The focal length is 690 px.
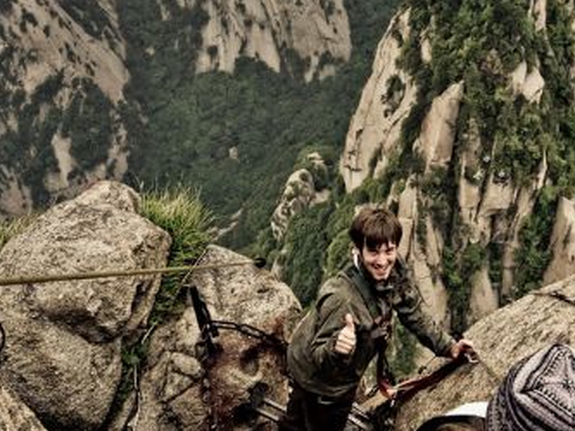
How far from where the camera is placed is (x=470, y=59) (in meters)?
55.4

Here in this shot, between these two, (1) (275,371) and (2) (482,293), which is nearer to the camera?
(1) (275,371)

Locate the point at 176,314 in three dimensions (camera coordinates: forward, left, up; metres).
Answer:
(10.50, 1.63, -1.51)

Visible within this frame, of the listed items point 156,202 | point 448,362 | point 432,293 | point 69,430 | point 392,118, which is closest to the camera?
point 448,362

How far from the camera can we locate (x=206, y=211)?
12.1m

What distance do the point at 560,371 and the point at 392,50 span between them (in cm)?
6670

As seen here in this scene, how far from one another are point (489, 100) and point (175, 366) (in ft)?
164

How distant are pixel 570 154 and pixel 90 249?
55.0 metres

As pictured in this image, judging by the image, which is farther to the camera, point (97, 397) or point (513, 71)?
point (513, 71)

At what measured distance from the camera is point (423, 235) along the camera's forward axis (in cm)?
5391

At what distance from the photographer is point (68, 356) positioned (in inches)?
350

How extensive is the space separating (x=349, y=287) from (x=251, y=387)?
455cm

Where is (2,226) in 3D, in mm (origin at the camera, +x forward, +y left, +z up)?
(12219, 4753, -235)

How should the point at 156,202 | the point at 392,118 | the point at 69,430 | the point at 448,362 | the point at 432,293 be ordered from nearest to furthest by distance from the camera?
1. the point at 448,362
2. the point at 69,430
3. the point at 156,202
4. the point at 432,293
5. the point at 392,118

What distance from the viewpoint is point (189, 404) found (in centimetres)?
947

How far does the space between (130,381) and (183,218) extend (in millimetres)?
2808

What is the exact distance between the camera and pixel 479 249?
54.2 m

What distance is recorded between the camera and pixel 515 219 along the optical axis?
54543mm

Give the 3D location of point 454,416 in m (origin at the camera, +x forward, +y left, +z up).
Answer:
(2.64, -0.66, -0.80)

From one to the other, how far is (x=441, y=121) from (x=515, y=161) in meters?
6.66

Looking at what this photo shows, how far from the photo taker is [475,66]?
181ft

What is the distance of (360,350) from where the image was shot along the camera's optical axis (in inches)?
206

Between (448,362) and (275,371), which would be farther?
(275,371)
